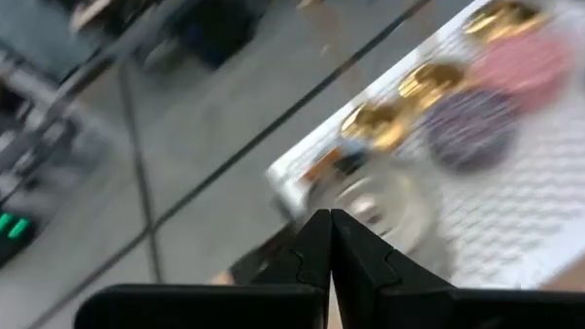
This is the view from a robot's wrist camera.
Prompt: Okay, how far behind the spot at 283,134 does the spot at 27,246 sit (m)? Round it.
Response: 0.7

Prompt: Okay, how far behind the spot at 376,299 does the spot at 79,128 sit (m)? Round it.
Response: 3.2

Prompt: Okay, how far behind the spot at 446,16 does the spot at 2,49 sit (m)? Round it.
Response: 0.9

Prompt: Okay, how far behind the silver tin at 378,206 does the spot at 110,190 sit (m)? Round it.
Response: 2.2

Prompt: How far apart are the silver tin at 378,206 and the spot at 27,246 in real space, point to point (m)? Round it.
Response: 3.4

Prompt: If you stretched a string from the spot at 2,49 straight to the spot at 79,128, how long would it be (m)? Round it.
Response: 0.8

